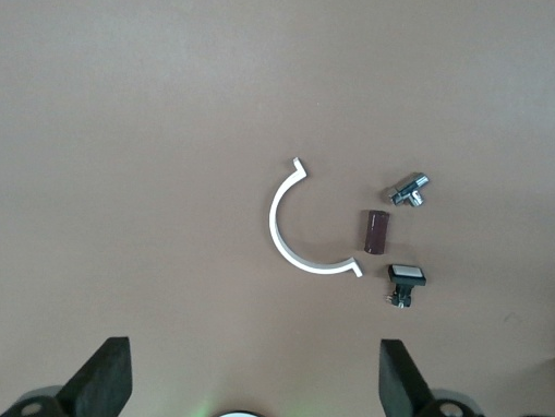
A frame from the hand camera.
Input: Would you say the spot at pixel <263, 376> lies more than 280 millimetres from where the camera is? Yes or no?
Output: yes
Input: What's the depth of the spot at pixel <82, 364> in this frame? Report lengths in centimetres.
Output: 72.3
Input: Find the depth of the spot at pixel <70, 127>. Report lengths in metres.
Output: 0.630
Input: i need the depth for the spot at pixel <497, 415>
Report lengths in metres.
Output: 0.691
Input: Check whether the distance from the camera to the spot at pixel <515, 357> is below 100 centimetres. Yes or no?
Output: yes
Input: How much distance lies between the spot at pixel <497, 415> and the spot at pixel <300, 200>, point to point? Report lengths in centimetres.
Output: 48.6
